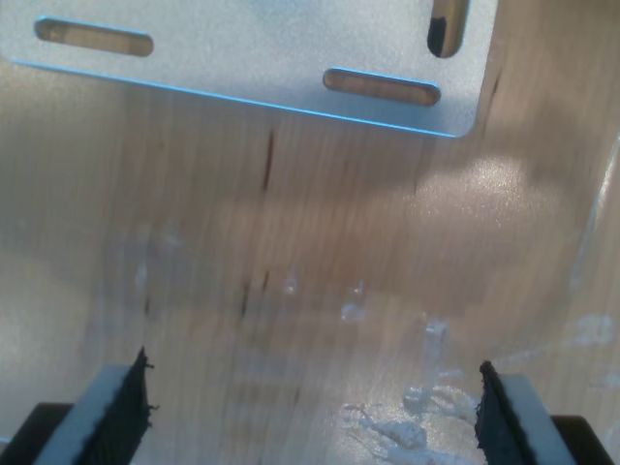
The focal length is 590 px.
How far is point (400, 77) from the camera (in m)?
0.157
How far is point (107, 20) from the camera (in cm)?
15.6
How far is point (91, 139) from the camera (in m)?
0.163
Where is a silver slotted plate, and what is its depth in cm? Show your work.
Pixel: (272, 58)
Opposite edges: (53, 67), (484, 67)
Span in pixels = 484 - 53 = 431 px
Actual span ≈ 11.4 cm
Distance = focal length × actual span / span in pixels = 590 × 11.4 / 431 = 15.6 cm
